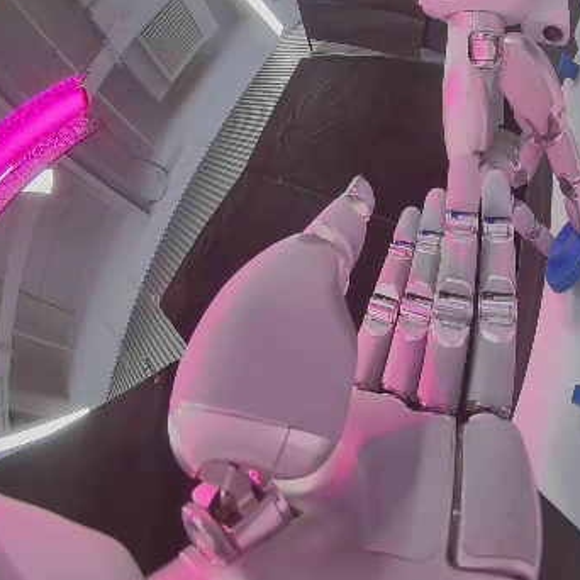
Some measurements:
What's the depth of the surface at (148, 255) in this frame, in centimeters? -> 154.0 centimeters.
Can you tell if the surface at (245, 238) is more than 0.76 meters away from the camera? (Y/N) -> Y.
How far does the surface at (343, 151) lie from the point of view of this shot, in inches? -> 34.2 inches.
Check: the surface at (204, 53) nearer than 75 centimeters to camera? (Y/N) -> N.
